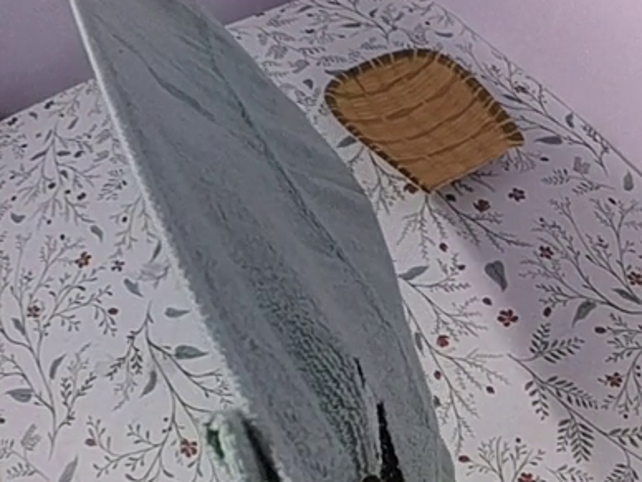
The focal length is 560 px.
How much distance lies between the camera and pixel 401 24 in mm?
754

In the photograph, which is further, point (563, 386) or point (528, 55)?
point (528, 55)

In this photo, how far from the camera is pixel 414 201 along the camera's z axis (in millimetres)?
554

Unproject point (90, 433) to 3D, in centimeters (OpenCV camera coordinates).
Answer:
(-20.0, 16.8, 44.4)

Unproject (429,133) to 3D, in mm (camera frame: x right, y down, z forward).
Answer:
(117, -116, 594)

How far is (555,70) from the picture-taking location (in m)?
0.60

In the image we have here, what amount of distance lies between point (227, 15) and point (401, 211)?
0.52 meters

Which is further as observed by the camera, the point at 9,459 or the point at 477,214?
the point at 477,214

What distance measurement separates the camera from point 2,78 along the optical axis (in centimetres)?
77.3

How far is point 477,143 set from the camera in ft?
1.84

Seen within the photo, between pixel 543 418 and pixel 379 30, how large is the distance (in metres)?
0.56

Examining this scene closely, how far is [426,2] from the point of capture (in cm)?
78.6

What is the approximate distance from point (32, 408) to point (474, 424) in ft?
1.27

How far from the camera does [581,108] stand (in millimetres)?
591

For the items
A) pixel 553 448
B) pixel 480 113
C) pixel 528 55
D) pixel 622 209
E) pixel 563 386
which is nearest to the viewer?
pixel 553 448

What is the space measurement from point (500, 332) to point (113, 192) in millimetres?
443

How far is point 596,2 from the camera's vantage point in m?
0.49

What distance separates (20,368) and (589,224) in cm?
57.2

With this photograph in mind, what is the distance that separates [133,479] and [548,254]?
0.41m

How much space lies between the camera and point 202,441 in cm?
43.1

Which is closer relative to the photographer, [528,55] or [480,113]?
[480,113]

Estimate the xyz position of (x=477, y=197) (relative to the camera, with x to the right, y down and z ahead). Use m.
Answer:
(0.156, -0.042, 0.546)

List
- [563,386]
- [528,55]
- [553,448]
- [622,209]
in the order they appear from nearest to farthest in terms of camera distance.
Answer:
[553,448], [563,386], [622,209], [528,55]
